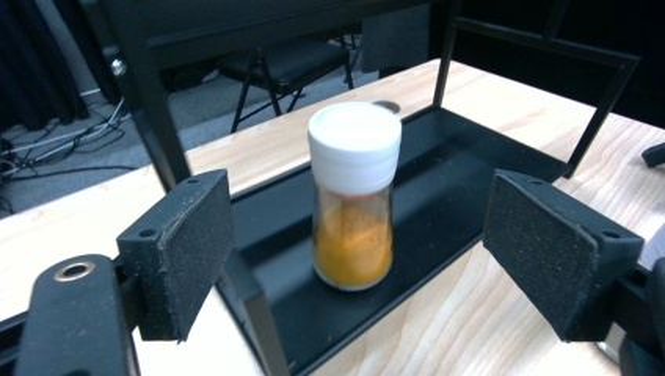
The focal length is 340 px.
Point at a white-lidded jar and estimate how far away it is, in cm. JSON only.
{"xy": [353, 132], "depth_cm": 19.6}
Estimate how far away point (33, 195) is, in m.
1.36
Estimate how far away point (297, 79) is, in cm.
118.2
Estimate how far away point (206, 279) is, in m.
0.09
